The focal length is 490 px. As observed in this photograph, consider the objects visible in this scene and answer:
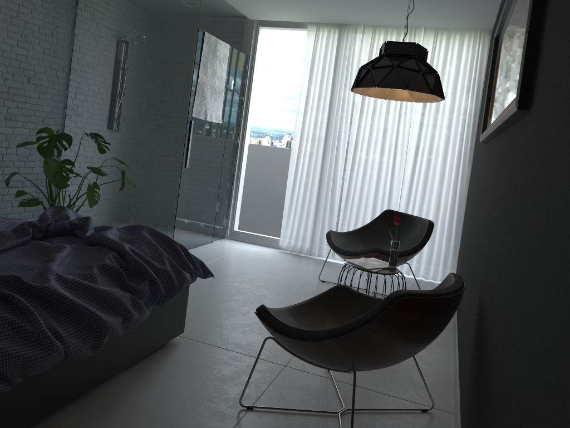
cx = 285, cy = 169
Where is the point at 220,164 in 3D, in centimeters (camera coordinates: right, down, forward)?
(-69, -6, 526)

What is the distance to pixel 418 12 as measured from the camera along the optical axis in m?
4.38

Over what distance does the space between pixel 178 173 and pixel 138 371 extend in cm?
240

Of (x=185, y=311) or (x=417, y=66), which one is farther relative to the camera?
(x=417, y=66)

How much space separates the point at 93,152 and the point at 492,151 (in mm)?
3752

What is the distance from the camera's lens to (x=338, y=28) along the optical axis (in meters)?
5.23

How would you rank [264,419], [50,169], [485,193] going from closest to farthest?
[264,419]
[485,193]
[50,169]

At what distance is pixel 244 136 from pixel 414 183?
1960mm

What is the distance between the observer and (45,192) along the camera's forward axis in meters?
4.86

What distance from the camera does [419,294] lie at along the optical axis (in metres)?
1.77

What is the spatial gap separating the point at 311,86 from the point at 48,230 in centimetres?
337

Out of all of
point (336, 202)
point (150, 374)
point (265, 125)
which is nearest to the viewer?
point (150, 374)

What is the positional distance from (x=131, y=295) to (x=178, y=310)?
27.4 inches

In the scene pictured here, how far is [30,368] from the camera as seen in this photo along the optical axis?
1.57 meters

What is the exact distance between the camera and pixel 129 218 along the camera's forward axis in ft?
15.4

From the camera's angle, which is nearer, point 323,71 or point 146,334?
point 146,334

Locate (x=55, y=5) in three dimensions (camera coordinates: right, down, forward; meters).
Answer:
(-2.17, -1.56, 4.65)

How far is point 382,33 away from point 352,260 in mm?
2749

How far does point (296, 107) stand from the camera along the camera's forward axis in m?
5.48

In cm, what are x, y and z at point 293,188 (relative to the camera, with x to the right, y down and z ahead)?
(9, 20, 532)

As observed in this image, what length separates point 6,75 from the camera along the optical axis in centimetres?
427

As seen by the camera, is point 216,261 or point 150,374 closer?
point 150,374

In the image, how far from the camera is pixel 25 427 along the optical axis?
1.74m
